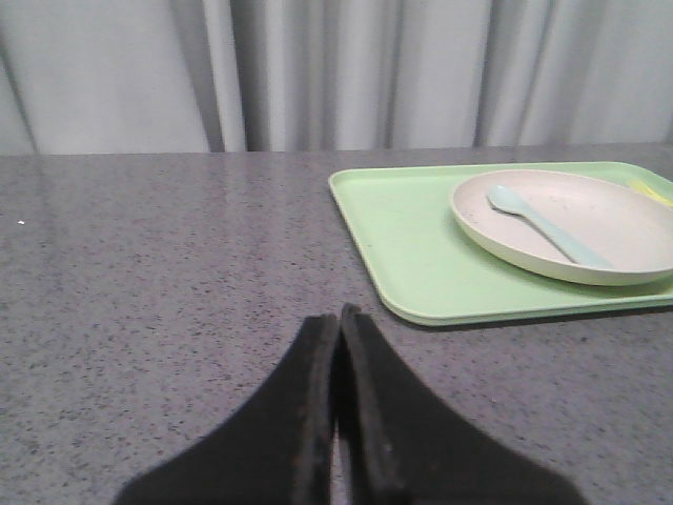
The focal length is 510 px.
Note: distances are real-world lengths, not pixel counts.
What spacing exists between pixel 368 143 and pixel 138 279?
385 mm

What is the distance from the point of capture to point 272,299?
14.64 inches

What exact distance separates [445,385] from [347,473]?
224 mm

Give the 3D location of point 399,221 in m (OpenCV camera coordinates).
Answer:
(0.059, -0.007, 0.488)

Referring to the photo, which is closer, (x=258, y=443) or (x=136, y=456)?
(x=258, y=443)

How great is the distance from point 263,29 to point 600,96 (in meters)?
0.469

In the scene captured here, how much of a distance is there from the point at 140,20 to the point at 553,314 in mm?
499

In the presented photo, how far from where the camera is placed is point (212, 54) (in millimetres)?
591

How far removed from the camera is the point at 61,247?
1.394ft

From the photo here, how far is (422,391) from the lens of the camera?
8.3cm

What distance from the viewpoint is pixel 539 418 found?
0.929ft

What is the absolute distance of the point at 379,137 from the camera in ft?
2.296

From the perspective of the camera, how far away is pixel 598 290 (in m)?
0.391

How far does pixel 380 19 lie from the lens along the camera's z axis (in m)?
0.614

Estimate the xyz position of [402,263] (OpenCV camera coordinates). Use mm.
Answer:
(53, 28, 420)

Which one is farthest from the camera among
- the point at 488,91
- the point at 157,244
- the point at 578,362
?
the point at 488,91

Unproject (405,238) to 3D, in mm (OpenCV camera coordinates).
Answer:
(61, 8, 459)

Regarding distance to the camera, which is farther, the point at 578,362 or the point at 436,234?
the point at 436,234

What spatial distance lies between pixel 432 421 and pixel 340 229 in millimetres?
400

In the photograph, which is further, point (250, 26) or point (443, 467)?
point (250, 26)

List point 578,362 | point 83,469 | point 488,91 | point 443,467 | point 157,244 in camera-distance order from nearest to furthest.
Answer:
point 443,467 < point 83,469 < point 578,362 < point 157,244 < point 488,91

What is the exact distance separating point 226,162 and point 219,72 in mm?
104

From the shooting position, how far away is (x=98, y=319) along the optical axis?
34.4 cm
